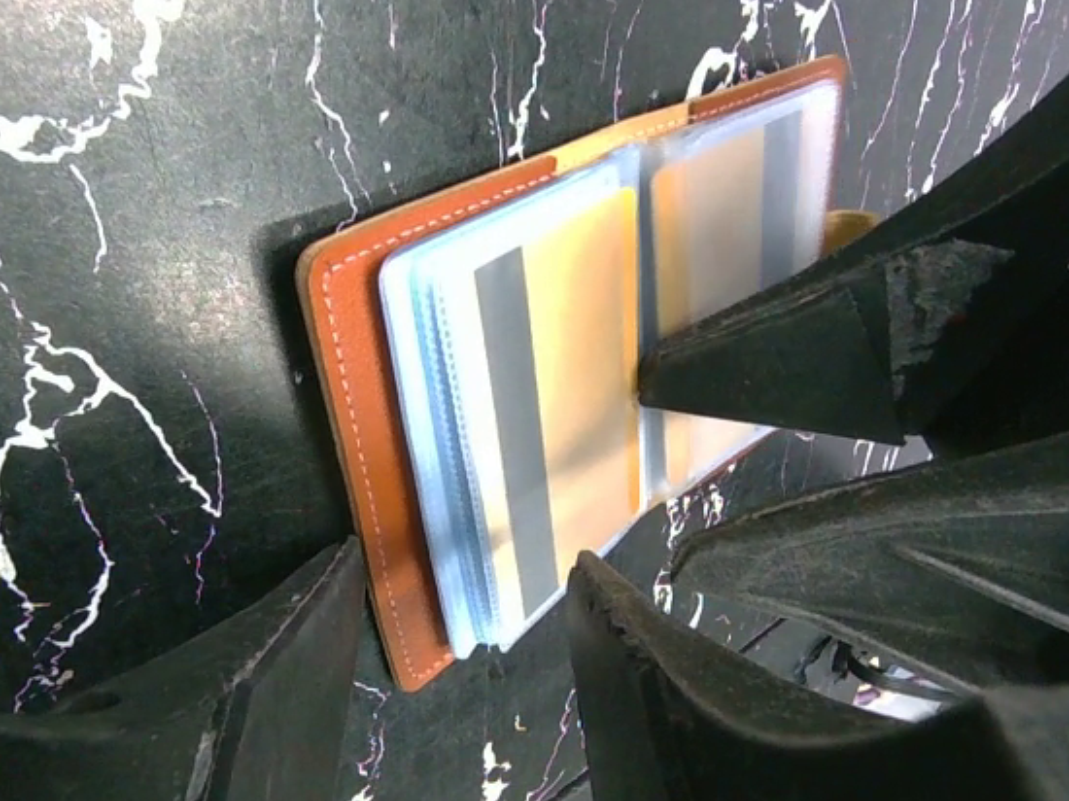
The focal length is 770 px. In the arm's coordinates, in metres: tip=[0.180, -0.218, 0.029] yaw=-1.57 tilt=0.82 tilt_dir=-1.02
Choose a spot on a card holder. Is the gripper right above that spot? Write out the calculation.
Card holder: at (339, 269)
Going straight down, the gripper lands at: (441, 552)
Offset right in the picture ≈ -0.018 m
Offset up in the picture ≈ 0.058 m
Picture right, in the arm's axes = (cos(yaw), sin(yaw)) = (cos(-1.57), sin(-1.57)) = (0.001, -1.000)
Picture up, in the arm's axes = (-sin(yaw), cos(yaw)) = (1.000, 0.001)
Move = offset right · picture right + offset up · picture up = -0.018 · (0.001, -1.000) + 0.058 · (1.000, 0.001) = (0.058, 0.018) m
Goal = tip + move = (0.180, -0.218) + (0.058, 0.018) = (0.238, -0.200) m
Length of the move = √(0.058² + 0.018²) = 0.061 m
Lined up (within 0.02 m)? 0.061 ≥ 0.02, so no
